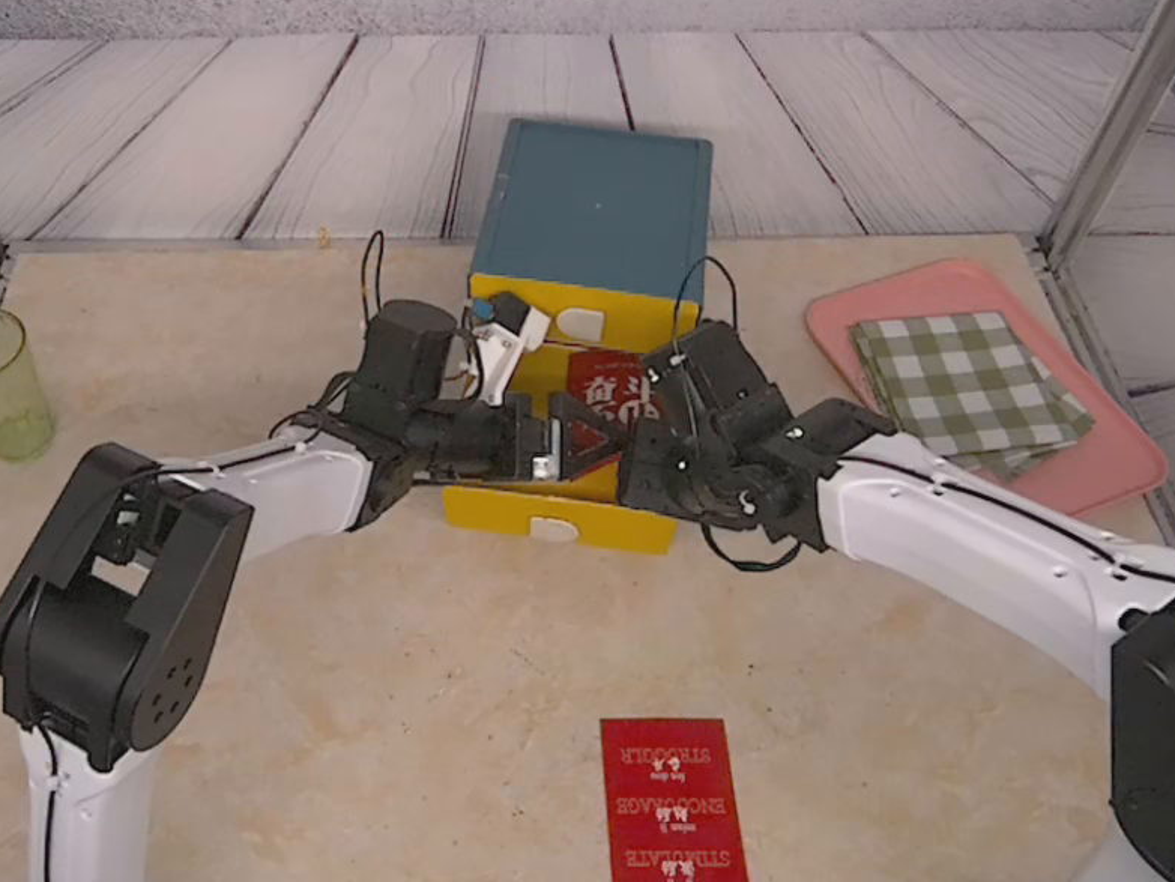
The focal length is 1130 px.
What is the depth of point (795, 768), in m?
0.876
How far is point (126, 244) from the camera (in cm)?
126.6
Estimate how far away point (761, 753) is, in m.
0.881
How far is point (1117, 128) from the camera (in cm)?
113.1
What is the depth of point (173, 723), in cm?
56.4
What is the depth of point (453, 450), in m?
0.843
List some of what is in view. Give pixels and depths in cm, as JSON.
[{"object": "red postcard", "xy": [672, 827], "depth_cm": 84.2}, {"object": "green transparent plastic cup", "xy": [17, 425], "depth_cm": 103.6}, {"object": "green checkered cloth", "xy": [971, 383], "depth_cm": 109.5}]
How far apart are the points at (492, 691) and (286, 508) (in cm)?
35.0
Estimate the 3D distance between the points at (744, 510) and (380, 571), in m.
0.415
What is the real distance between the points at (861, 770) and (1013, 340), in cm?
48.0
